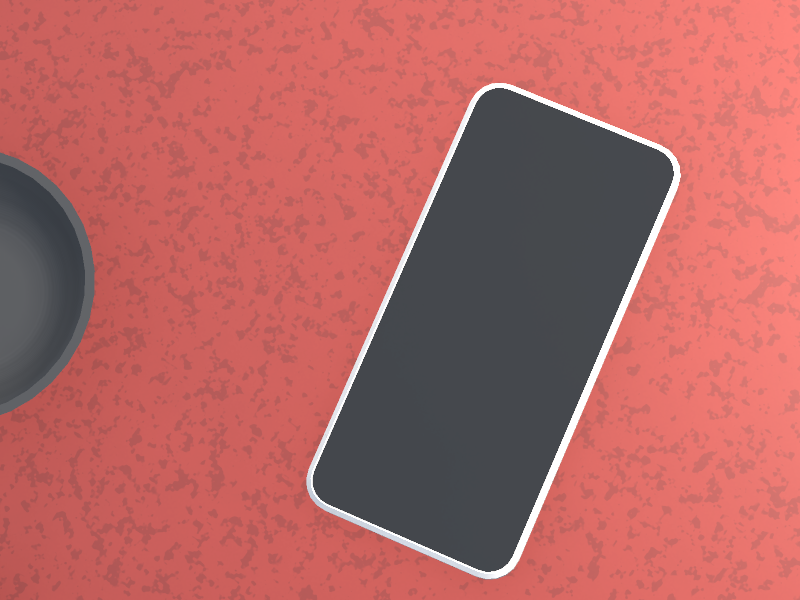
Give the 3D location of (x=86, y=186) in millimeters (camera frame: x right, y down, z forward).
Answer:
(-99, -36, 725)

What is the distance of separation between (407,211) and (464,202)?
2.0 centimetres

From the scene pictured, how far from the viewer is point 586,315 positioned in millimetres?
698

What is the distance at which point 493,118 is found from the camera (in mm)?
710

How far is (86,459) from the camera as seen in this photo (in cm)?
71.1

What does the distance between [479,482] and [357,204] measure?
0.316 feet

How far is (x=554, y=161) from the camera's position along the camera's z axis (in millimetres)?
707

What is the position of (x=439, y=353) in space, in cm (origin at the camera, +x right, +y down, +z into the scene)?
(1.2, 1.6, 70.0)

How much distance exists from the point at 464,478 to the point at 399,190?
9.4cm

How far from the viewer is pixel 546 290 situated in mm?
701

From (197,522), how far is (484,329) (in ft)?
0.350

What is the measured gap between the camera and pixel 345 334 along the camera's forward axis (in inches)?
28.01

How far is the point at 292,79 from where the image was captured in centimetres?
72.6

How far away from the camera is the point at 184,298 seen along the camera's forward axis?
71.7cm

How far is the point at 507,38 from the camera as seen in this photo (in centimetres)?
72.3

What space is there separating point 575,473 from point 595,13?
0.477 feet

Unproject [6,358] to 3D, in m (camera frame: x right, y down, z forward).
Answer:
(-0.123, 0.018, 0.714)

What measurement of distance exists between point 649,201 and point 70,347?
0.182 m
